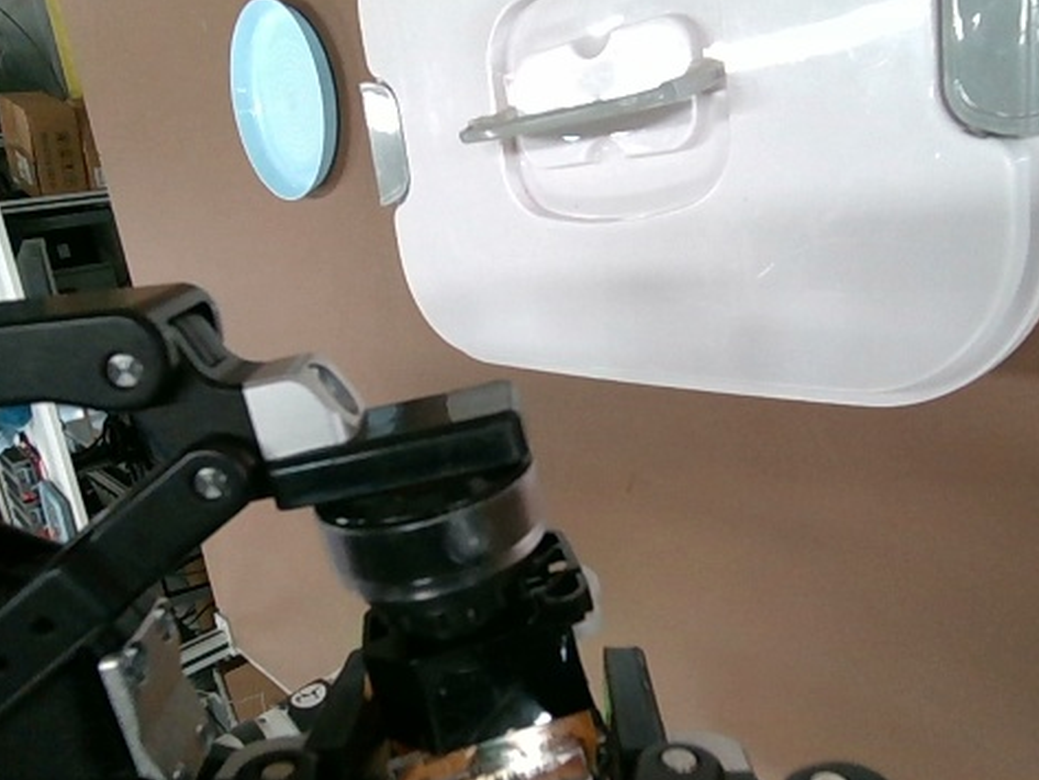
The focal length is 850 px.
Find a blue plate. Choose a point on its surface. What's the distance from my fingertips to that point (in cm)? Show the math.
Where the fingertips would meet: pixel (496, 691), depth ≈ 16.4 cm
Blue plate: pixel (280, 71), depth ≈ 80.4 cm
Ahead = object depth − fingertip depth = 80.4 − 16.4 = 64.0 cm
Right of the fingertips ≈ -24.8 cm
Down from the fingertips ≈ -35.4 cm
Straight-line distance = √(ahead² + right² + down²) = √(64.0² + (-24.8)² + (-35.4)²) = 77.2 cm
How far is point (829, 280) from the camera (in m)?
0.287
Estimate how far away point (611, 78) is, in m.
0.334
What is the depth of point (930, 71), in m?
0.245
